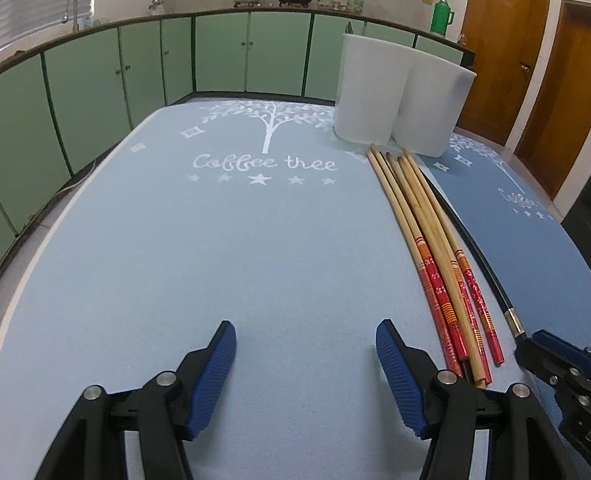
Which is further into the scene, the surface at x=411, y=105 or the surface at x=115, y=173? Use a full sentence. -> Of the surface at x=411, y=105 and the surface at x=115, y=173, the more distant from the viewpoint is the surface at x=411, y=105.
Please report the distance between the lens and the surface at x=474, y=356. (Unit: inches) Use a full sentence. -> The distance from the camera to the surface at x=474, y=356 is 4.5 inches.
Please determine whether the surface at x=137, y=370 is closer to the camera than the surface at x=345, y=23. -> yes
How far does the surface at x=382, y=282 lie from the point of view of this shot? (Unit: inches) Use a full sentence. -> The distance between the lens and the surface at x=382, y=282 is 6.2 inches.
What distance is the surface at x=328, y=317 from the camera at? (Unit: inches) Use a full sentence. -> From the viewpoint of this photo, the surface at x=328, y=317 is 5.4 inches away.
need distance the surface at x=345, y=23 to the surface at x=474, y=356
(Unit: inches) Use a full sentence. -> The surface at x=345, y=23 and the surface at x=474, y=356 are 82.3 inches apart.
